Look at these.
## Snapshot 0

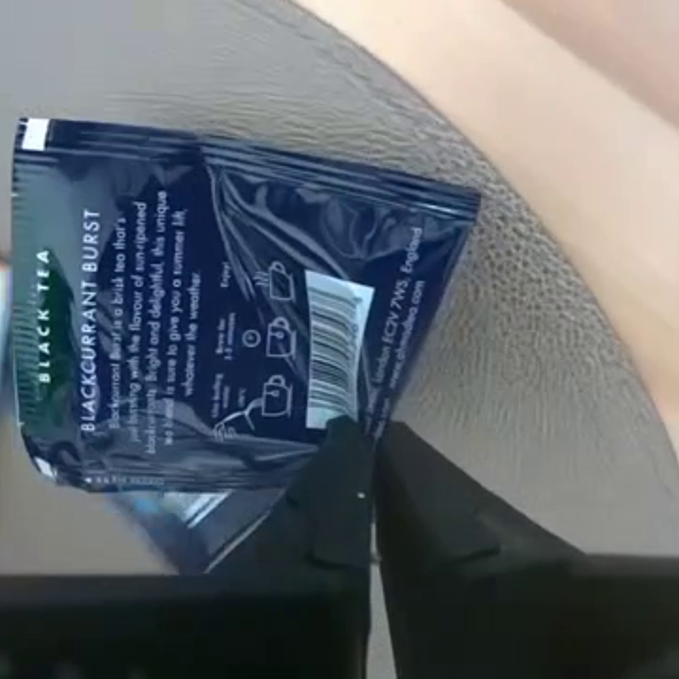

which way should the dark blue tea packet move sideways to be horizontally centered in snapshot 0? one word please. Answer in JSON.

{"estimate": "right"}

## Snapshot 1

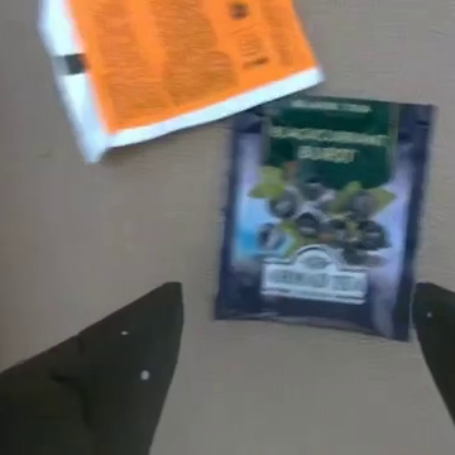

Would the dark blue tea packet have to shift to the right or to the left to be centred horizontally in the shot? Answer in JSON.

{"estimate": "left"}

